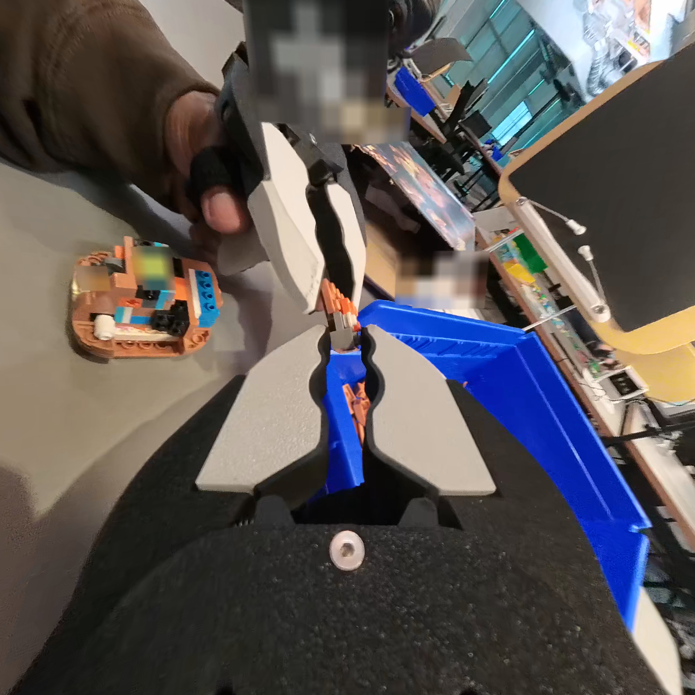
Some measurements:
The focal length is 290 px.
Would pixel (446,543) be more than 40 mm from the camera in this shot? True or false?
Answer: true
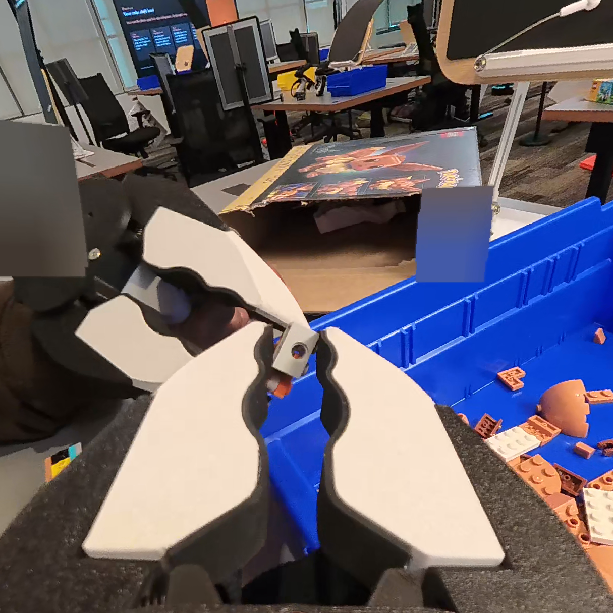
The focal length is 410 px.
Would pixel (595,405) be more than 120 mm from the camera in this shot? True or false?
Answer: true
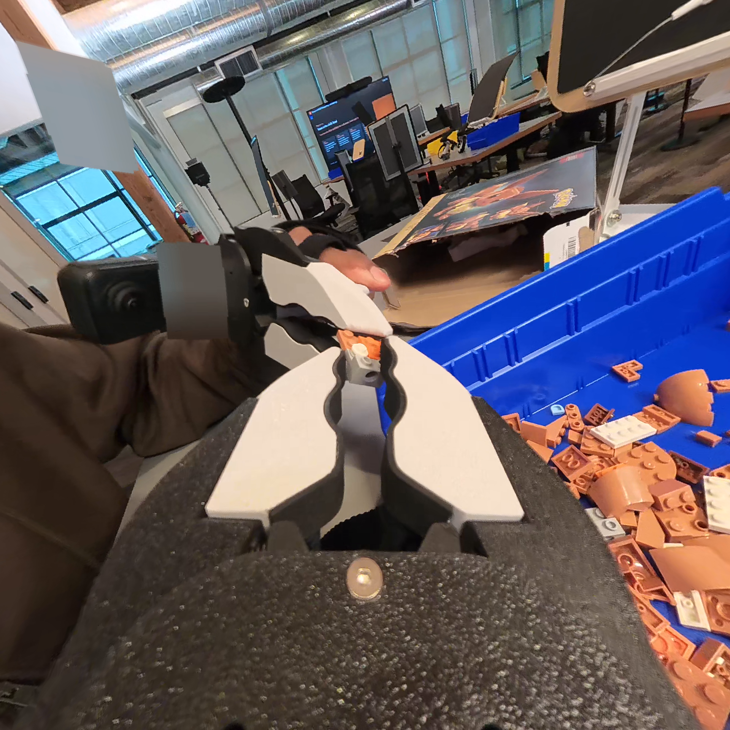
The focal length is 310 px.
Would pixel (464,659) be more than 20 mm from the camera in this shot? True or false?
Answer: true
